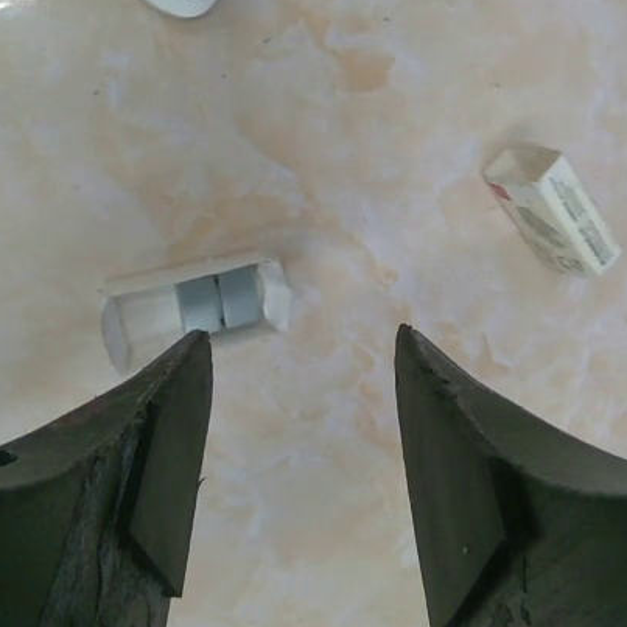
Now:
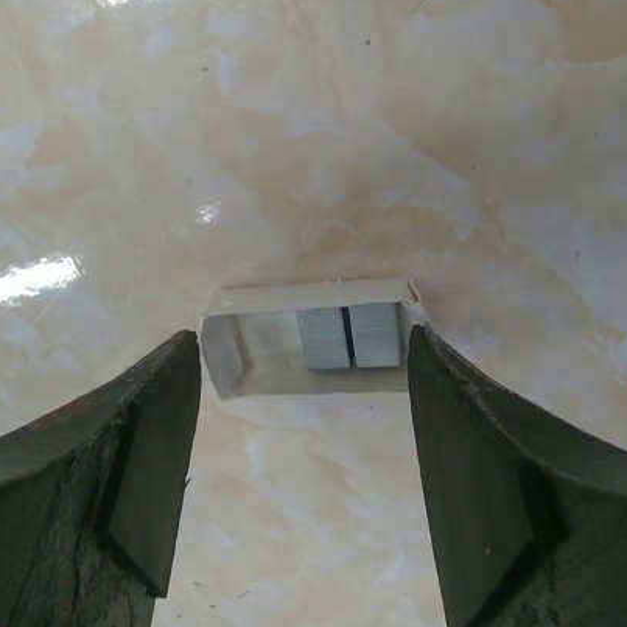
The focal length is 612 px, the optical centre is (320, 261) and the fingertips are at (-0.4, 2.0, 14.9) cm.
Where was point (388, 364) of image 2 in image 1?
[251, 321]
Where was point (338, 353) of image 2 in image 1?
[211, 318]
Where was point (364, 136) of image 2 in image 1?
[223, 144]
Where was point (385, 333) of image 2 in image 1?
[248, 293]
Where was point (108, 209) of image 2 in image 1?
out of view
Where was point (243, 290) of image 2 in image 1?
[127, 278]
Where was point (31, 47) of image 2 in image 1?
out of view
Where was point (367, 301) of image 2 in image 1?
[234, 266]
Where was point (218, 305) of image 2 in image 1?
[109, 294]
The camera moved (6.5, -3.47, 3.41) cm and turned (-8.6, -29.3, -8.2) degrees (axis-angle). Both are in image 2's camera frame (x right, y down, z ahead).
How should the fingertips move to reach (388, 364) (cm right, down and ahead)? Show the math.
In image 1: (251, 321)
Lens distortion: small
With the camera's turn undone = (251, 321) rotated by (8.6, 29.3, 8.2) degrees = (576, 241)
Disparity in x = 576 - 388 = 188 px
Pixels from centre = 576 - 320 = 256 px
Depth = (focal length * move right - pixels from centre * move ahead) / disparity = (612 * 6.5 - 256 * 3.41) / 188 = (3978 - 872.96) / 188 = 3105.04 / 188 = 16.5 cm
Right of the camera = (x - centre x) * depth / focal length = (388 - 320) * 16.5 / 612 = 1.8 cm
Down from the camera = (y - centre y) * depth / focal length = (364 - 261) * 16.5 / 612 = 2.8 cm
Offset = (right, down, depth) - fingertips = (1.8, 2.8, 16.5) - (-0.4, 2.0, 14.9) = (2.2, 0.8, 1.6) cm
If I closed now, would that point be between the fingertips? maybe
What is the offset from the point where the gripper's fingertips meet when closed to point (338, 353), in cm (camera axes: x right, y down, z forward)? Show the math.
In image 1: (211, 318)
Lens distortion: small
With the camera's turn undone = (211, 318) rotated by (8.6, 29.3, 8.2) degrees = (532, 231)
Disparity in x = 532 - 338 = 194 px
Pixels from centre = 532 - 320 = 212 px
Depth = (focal length * move right - pixels from centre * move ahead) / disparity = (612 * 6.5 - 212 * 3.41) / 194 = (3978 - 722.92) / 194 = 3255.08 / 194 = 16.8 cm
Right of the camera = (x - centre x) * depth / focal length = (338 - 320) * 16.8 / 612 = 0.5 cm
Down from the camera = (y - centre y) * depth / focal length = (353 - 261) * 16.8 / 612 = 2.5 cm
Offset = (right, down, depth) - fingertips = (0.5, 2.5, 16.8) - (-0.4, 2.0, 14.9) = (0.9, 0.5, 1.9) cm
If I closed now, would that point be between the fingertips? maybe
